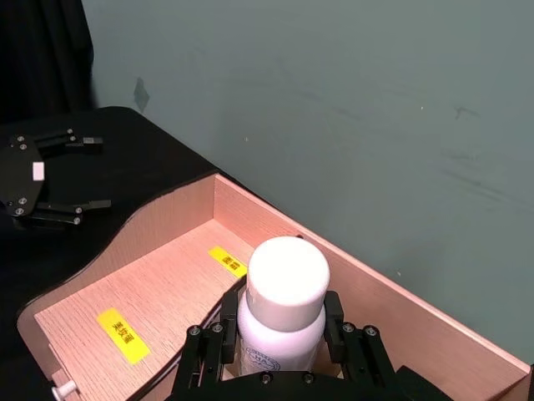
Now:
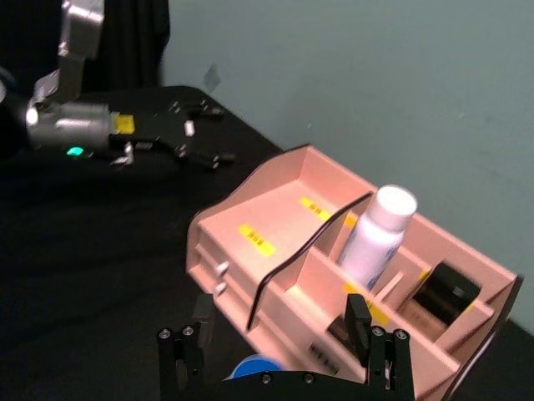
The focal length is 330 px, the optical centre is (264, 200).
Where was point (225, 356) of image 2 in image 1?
out of view
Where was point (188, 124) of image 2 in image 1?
[36, 165]
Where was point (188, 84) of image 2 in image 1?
[119, 104]
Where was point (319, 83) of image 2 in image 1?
[248, 87]
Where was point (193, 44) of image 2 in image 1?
[117, 58]
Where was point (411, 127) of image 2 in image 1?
[362, 130]
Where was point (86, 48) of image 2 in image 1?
out of view
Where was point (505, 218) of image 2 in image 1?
[498, 243]
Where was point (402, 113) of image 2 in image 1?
[348, 113]
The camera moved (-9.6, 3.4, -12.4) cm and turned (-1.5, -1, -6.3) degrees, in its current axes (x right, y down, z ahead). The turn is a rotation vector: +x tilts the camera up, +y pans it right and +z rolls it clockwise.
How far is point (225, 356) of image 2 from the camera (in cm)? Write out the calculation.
In image 1: out of view, so can't triangulate
Estimated depth: about 33.3 cm
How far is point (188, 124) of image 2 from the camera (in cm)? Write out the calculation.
In image 1: (36, 165)
Lens distortion: small
With the camera's turn undone = (36, 165) rotated by (1.5, 1, 6.3) degrees = (49, 132)
Parallax in x = 49 - 188 = -139 px
Pixels from centre = 49 - 264 = -215 px
Depth = (focal length * move right - pixels from centre * move ahead) / parallax = (330 * (-9.6) - (-215) * (-12.4)) / (-139) = (-3168 - 2666) / (-139) = -5834 / (-139) = 42.0 cm
